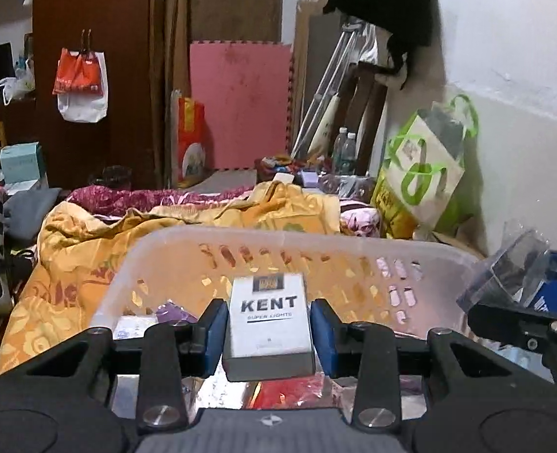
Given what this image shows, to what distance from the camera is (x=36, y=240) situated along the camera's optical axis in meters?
0.974

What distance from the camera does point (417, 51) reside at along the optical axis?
1151 mm

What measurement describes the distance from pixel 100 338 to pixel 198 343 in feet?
0.097

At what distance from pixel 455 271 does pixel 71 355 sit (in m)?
0.300

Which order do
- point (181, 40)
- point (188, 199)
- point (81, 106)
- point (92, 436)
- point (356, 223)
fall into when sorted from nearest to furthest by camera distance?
1. point (92, 436)
2. point (356, 223)
3. point (188, 199)
4. point (81, 106)
5. point (181, 40)

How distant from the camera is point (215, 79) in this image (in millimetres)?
2386

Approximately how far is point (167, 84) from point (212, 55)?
1.259 ft

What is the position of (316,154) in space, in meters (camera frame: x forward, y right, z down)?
(1.744, 0.185, -0.347)

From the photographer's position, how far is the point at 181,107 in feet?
7.323

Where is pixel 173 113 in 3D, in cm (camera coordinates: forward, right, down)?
(224.8, -68.9, -74.0)

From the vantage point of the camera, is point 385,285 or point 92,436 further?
point 385,285

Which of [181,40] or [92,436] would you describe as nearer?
[92,436]

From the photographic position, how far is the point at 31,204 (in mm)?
1098

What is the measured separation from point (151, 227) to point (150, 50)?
1.451m

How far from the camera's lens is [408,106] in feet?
4.152

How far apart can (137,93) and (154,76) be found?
0.556ft

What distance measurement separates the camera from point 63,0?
5.186 ft

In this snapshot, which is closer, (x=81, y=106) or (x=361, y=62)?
(x=361, y=62)

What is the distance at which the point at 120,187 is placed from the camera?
2.022 m

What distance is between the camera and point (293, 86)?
2.577m

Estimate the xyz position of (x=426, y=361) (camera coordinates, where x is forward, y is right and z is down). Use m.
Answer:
(0.092, 0.042, 0.038)

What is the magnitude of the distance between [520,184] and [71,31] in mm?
2308

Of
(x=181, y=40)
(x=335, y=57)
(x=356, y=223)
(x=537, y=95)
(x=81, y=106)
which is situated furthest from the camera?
(x=181, y=40)
